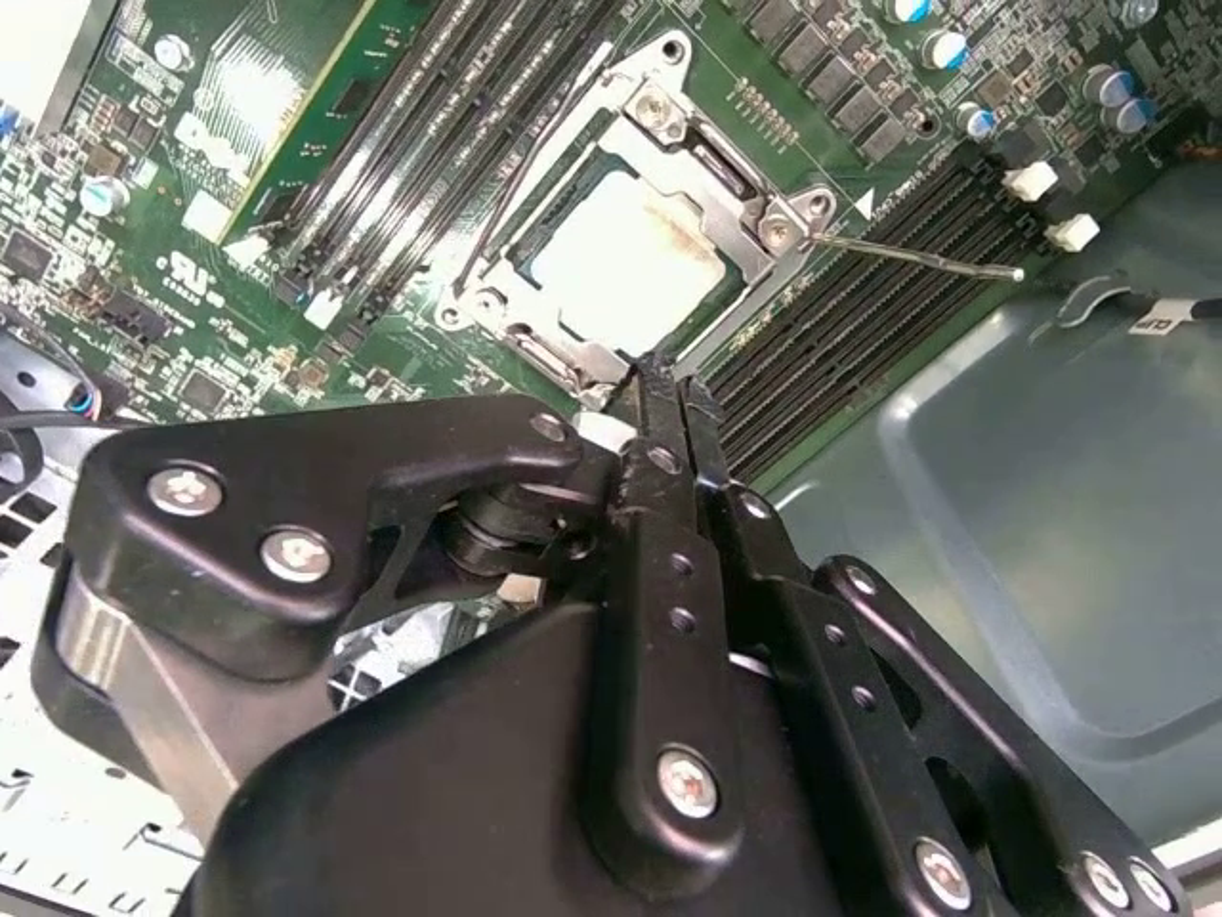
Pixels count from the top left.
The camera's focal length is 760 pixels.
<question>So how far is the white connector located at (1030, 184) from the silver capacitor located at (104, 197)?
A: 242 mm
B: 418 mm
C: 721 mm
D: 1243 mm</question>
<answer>A</answer>
